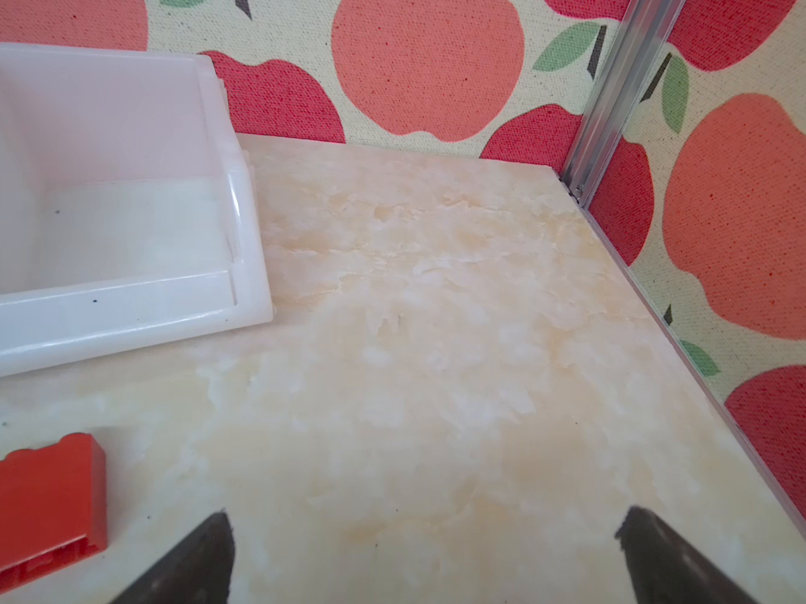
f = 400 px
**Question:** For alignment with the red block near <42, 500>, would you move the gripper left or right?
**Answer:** left

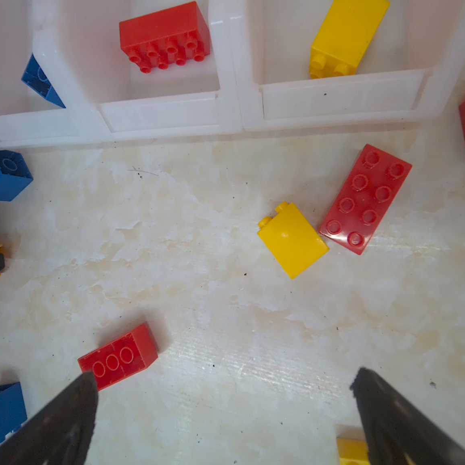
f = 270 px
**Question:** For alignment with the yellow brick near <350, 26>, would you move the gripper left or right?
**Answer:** right

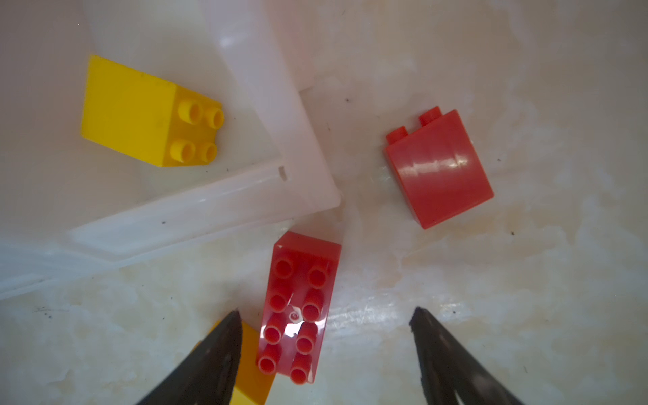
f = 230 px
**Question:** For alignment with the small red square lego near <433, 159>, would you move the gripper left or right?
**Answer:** right

